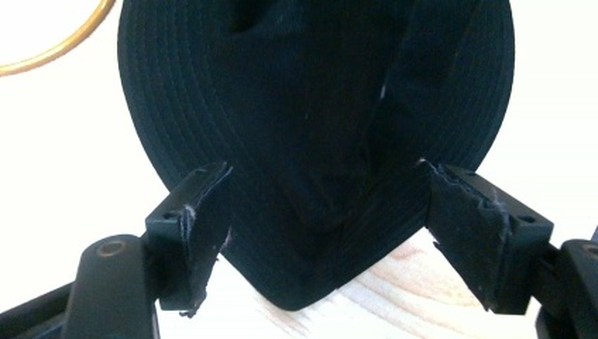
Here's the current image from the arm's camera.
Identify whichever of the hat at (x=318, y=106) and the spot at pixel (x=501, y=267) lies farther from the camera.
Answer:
It would be the hat at (x=318, y=106).
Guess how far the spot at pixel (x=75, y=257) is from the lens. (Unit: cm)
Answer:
Somewhere near 17.0cm.
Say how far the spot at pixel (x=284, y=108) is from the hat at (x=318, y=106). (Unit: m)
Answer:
Roughly 0.020m in a straight line.
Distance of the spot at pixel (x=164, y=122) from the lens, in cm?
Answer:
I'd say 17.3cm.
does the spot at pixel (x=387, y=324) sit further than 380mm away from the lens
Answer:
No.
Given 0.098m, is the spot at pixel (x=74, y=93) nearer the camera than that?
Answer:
No.
